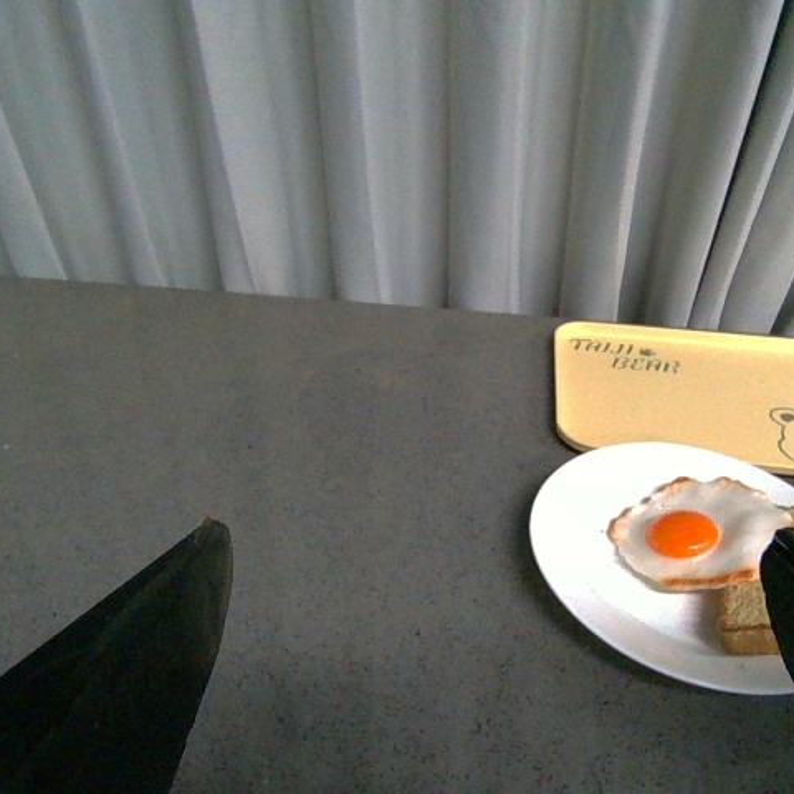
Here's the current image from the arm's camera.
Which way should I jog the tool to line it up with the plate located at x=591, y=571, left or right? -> Right.
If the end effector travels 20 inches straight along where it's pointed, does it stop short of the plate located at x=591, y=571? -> No.
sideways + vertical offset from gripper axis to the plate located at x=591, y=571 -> Right: 3.6 inches, then down: 8.9 inches.
